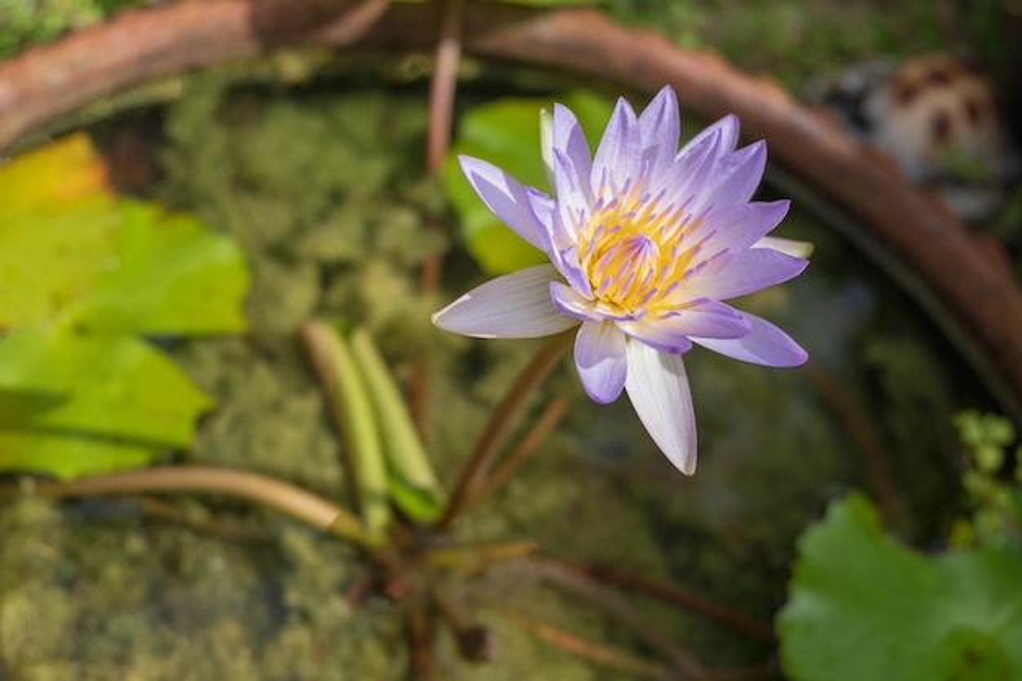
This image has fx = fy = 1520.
1. How wide do my fingers need to spread to hold the flower stem at (219, 485) (meters)? Reply in plain English.
Roughly 0.009 m.
2. Is the purple water lily flower at (639, 258) small enough across to fit a 0.2 m opening? Write 1 for yes and 0 for no.
1
3. How much distance lies between the flower stem at (219, 485) and the purple petal at (506, 307), point to point (meters)? Reply in plain English.
About 0.185 m.
